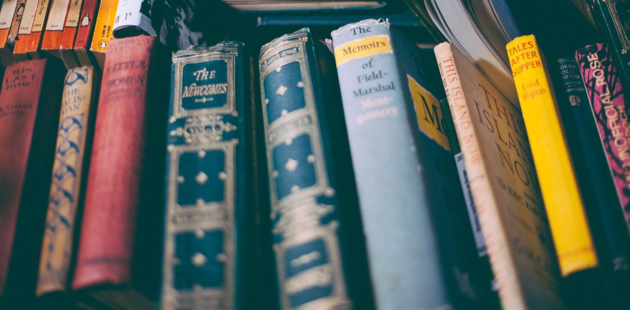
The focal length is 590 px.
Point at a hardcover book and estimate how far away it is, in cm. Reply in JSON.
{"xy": [551, 156], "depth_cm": 43.8}
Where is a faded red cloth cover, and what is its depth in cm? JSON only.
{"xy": [116, 166], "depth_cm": 44.7}
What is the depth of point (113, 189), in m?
0.438
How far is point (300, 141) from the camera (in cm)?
45.0
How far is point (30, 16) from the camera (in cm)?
57.6
